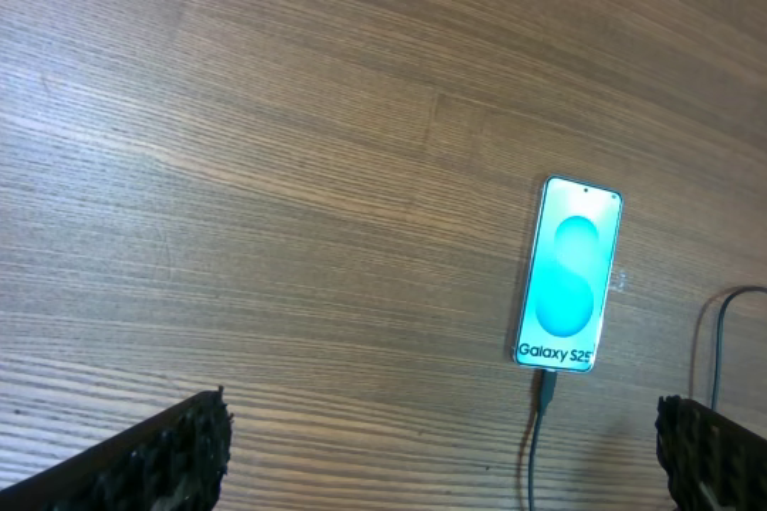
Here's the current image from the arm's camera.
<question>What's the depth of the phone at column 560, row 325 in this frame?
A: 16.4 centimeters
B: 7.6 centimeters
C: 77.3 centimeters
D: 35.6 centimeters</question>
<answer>D</answer>
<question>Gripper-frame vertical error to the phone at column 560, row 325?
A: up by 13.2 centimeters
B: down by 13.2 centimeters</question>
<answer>B</answer>
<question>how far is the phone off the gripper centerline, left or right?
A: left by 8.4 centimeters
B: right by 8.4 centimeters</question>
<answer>B</answer>
